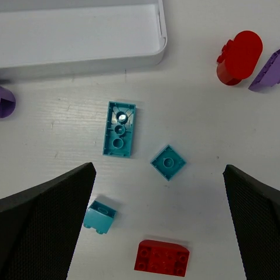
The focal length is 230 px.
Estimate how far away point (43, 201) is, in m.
0.090
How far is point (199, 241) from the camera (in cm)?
29.9
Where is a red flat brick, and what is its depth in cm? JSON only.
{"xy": [162, 257], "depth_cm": 27.5}
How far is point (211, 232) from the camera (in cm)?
30.0
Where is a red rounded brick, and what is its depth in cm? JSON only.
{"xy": [240, 56], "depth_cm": 27.3}
